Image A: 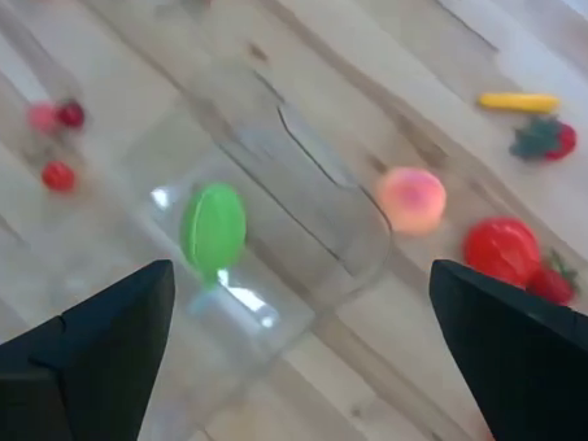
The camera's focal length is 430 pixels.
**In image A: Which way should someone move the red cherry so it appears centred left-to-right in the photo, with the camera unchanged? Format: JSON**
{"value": "right"}

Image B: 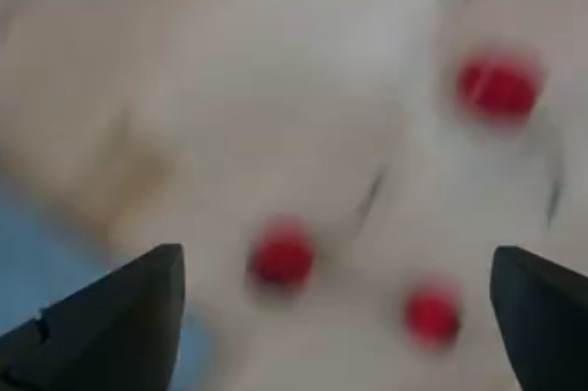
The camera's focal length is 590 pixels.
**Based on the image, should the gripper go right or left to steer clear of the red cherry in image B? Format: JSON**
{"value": "left"}

